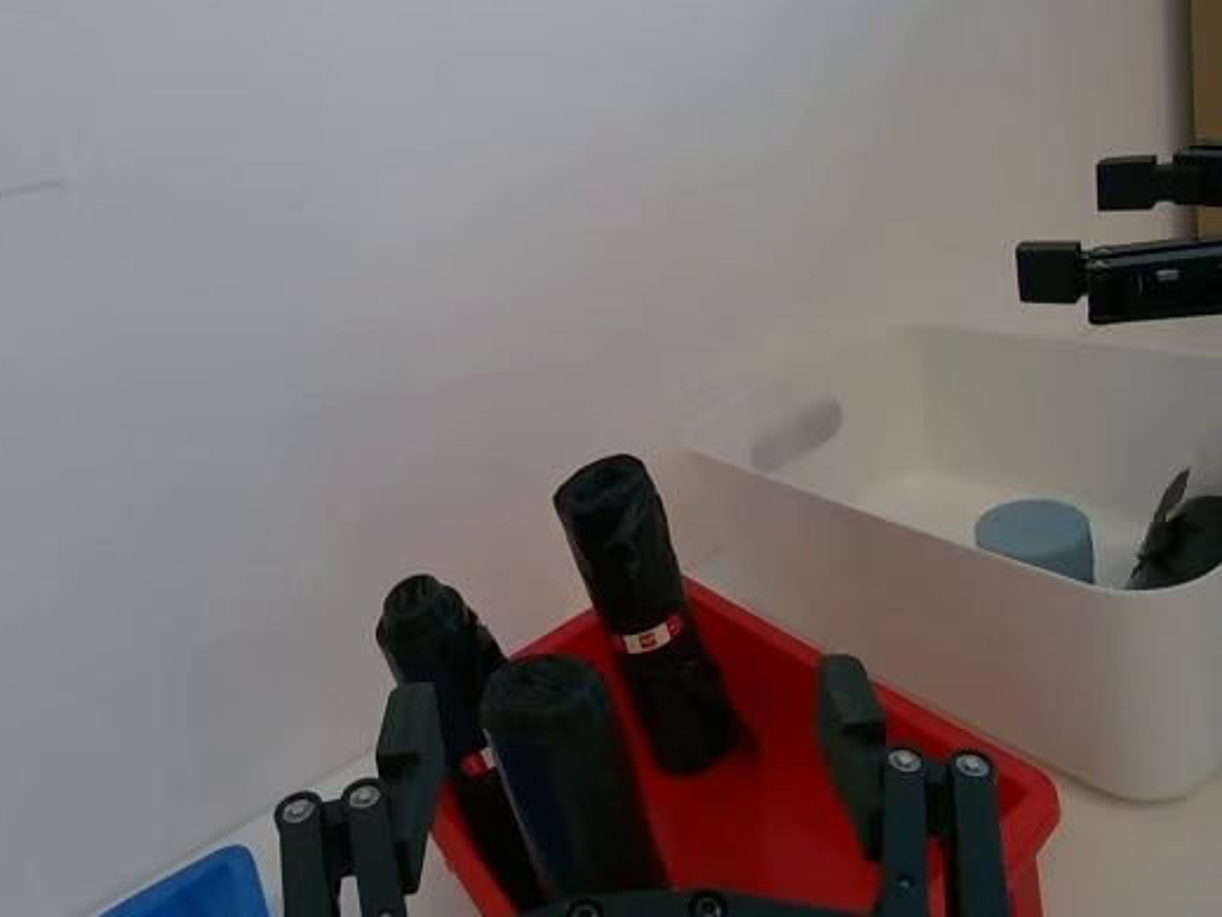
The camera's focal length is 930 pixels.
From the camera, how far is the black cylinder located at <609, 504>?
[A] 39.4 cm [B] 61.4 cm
[A]
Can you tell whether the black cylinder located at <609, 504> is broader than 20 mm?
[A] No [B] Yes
[B]
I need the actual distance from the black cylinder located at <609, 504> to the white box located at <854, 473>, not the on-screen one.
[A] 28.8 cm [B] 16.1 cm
[A]
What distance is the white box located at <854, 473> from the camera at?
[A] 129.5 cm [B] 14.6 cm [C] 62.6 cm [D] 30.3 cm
[C]
